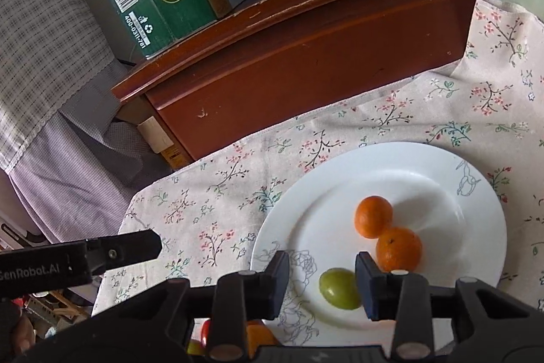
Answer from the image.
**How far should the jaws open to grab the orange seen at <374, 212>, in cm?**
approx. 2.9cm

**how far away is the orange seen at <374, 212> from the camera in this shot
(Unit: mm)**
approx. 236mm

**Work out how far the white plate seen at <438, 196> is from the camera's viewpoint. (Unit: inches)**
approx. 9.8in

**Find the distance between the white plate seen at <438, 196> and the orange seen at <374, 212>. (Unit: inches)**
approx. 2.3in

